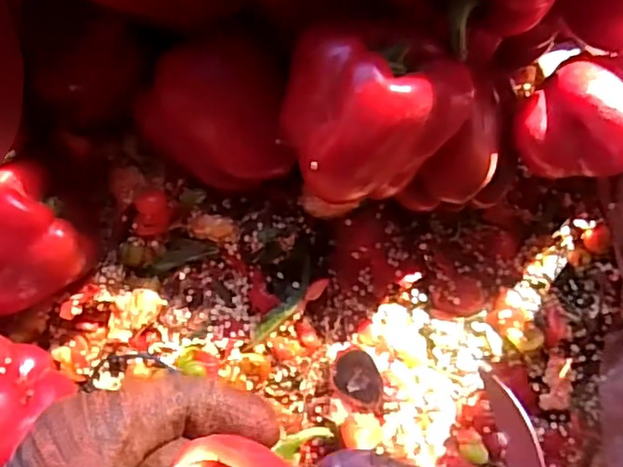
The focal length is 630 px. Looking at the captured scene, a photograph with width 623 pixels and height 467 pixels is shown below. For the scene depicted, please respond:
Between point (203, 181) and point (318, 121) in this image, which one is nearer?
point (318, 121)

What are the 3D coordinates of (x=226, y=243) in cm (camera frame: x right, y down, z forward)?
(-5.7, 0.6, 41.6)

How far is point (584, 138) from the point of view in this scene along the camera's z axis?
13.98 inches

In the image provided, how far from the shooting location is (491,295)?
0.440m

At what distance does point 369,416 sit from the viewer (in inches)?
16.34

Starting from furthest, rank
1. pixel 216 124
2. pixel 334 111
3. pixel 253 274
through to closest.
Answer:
1. pixel 253 274
2. pixel 216 124
3. pixel 334 111

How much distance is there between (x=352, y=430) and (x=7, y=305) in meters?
0.236

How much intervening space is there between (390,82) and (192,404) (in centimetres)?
17.5

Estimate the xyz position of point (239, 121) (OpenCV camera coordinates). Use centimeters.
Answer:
(-4.2, -6.6, 36.9)

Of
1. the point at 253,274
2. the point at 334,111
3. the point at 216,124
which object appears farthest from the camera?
the point at 253,274

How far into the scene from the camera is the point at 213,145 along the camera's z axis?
377 mm

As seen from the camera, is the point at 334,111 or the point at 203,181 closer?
the point at 334,111

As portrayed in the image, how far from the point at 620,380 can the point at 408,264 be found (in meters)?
0.166

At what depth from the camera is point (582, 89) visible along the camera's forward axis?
336 millimetres

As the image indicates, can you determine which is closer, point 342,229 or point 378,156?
point 378,156

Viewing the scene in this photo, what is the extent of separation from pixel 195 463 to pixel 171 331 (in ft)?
0.674

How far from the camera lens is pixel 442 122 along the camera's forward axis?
32.9 centimetres

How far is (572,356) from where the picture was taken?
443 mm

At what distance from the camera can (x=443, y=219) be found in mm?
435

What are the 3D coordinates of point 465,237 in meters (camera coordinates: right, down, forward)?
(0.106, 0.003, 0.441)

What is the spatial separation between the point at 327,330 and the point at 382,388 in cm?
5.4

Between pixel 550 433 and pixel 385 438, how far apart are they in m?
0.118

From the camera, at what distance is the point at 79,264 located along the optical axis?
387 mm
